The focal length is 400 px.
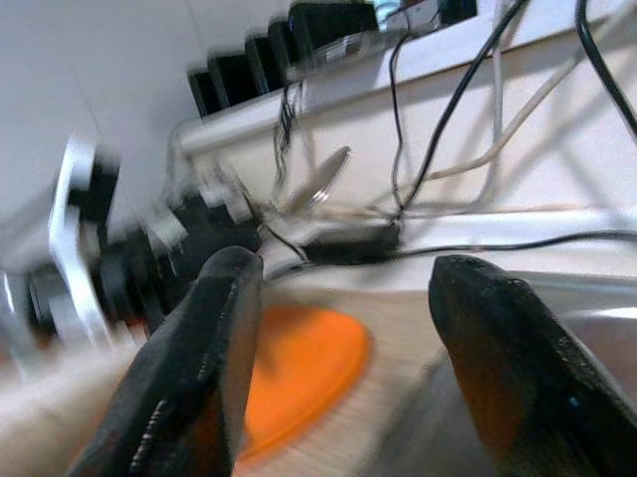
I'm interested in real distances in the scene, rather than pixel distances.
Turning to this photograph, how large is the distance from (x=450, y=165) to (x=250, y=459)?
34.9cm

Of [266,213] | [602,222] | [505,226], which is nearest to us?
[602,222]

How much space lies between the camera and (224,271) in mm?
79

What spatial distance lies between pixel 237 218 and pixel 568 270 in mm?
504

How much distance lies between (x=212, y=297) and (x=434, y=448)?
0.228 m

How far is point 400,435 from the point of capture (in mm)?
239

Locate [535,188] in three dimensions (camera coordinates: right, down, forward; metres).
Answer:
(0.225, -0.043, 0.405)

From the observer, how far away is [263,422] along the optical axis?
0.927 feet

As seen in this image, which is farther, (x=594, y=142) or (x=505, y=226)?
(x=505, y=226)

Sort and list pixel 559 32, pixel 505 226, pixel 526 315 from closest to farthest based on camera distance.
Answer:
pixel 526 315 < pixel 559 32 < pixel 505 226

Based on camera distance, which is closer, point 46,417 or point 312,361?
point 312,361

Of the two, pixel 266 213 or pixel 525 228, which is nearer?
pixel 525 228

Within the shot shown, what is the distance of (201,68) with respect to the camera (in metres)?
0.792

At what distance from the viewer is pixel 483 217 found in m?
0.452

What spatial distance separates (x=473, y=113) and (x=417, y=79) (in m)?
0.070

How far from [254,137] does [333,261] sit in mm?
279

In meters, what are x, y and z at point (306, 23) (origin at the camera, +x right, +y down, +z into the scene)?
(-0.012, -0.293, 0.566)

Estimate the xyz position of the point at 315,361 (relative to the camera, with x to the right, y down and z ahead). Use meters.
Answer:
(0.000, 0.109, 0.333)

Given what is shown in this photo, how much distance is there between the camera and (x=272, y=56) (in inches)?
27.01

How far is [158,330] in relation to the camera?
0.216 ft

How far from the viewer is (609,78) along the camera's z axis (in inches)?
10.39

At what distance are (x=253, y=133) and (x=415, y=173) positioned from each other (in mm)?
320

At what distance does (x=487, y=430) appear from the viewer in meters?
0.075
